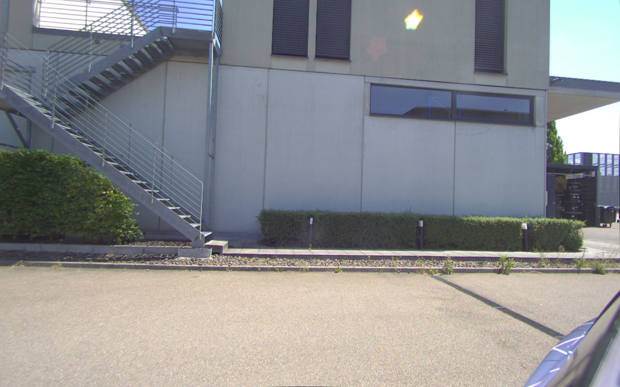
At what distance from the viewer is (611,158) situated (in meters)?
49.8

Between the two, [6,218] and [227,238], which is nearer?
[6,218]

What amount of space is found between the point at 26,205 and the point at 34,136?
3280 millimetres

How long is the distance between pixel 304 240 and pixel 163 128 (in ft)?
16.3

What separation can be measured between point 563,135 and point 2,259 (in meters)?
31.4

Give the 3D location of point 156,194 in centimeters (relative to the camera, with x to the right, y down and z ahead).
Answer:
(-359, 11, 772)

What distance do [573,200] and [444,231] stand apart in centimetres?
1681

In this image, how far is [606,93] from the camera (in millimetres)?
10468

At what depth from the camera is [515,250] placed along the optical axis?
8.24 meters

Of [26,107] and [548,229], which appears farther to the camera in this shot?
[548,229]

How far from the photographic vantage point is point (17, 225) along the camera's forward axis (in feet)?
21.4

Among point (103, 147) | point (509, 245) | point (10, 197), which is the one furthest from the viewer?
point (509, 245)

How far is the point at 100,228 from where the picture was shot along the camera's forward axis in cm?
658

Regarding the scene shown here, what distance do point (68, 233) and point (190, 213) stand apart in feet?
7.89

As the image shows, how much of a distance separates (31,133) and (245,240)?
6315mm

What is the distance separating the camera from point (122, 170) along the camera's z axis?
7.67 meters

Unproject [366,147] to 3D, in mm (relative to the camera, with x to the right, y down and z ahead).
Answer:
(1806, -1221, 9504)

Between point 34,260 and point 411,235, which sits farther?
point 411,235

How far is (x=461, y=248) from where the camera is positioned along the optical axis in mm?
8304

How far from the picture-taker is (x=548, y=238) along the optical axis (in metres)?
8.69

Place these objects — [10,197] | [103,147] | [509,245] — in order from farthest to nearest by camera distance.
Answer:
[509,245] → [103,147] → [10,197]

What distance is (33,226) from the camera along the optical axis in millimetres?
6531

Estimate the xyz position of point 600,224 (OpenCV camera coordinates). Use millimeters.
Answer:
(17348, 1989, 18889)
